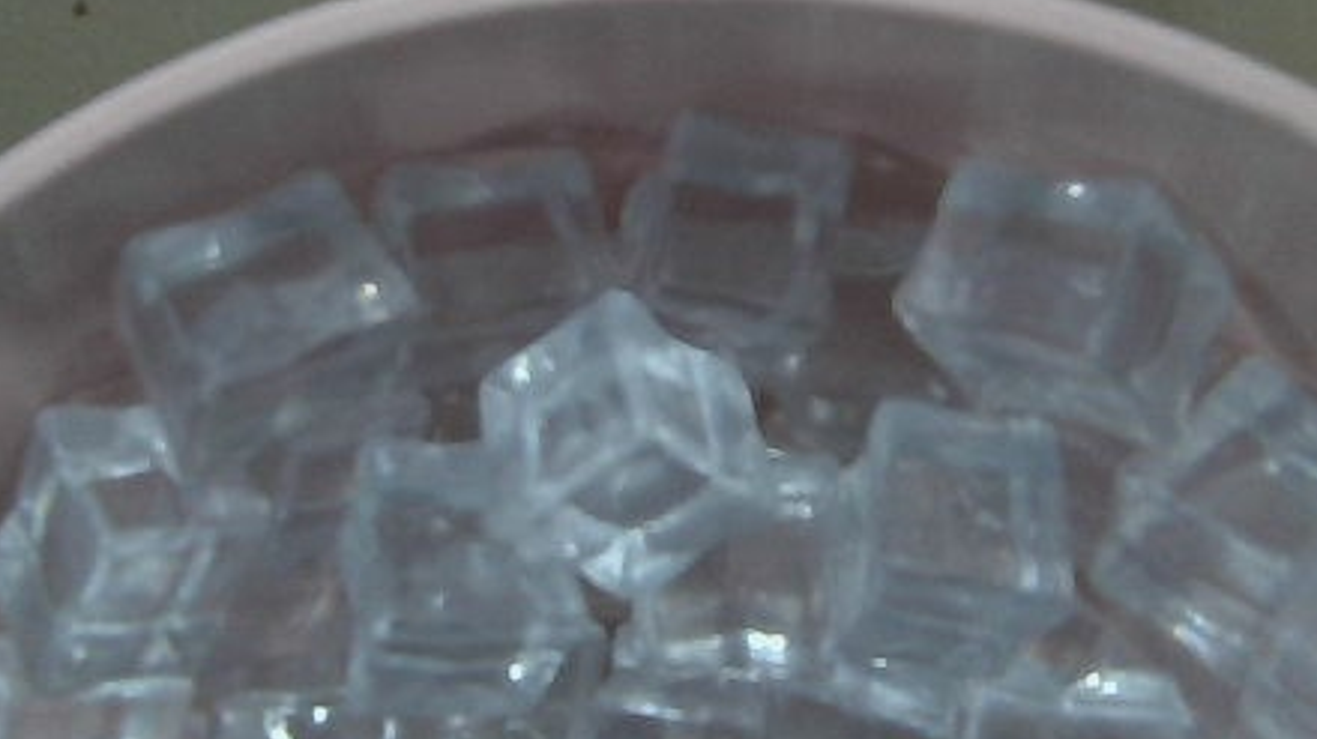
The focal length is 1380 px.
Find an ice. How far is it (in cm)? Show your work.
Position in the image: (1061, 294)
Opposite edges: (913, 264), (1221, 328)
Apparent size = √((1221 − 913)² + (328 − 264)²) = 315 px
Real size ≈ 2.9 cm
Depth = focal length × real size / apparent size = 1380 × 2.9 / 315 = 12.7 cm
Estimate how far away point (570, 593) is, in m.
0.153
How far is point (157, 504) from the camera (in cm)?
14.8
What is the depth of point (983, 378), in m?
0.144
